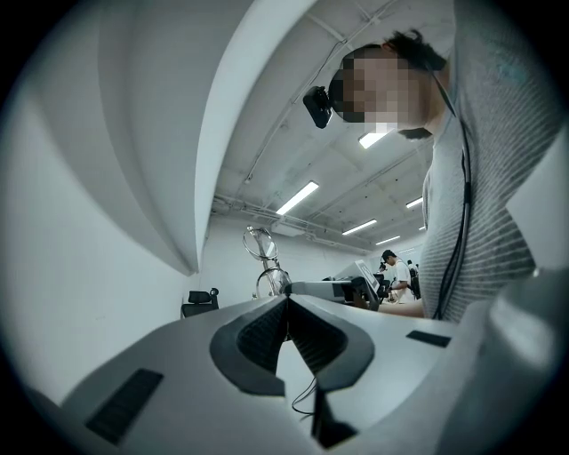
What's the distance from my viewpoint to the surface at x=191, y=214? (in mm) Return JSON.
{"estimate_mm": 469}
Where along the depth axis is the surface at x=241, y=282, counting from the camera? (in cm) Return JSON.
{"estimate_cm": 299.1}
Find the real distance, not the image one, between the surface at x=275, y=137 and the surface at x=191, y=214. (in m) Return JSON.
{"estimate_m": 2.008}
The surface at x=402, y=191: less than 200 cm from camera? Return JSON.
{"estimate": false}
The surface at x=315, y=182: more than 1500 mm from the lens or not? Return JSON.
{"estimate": true}
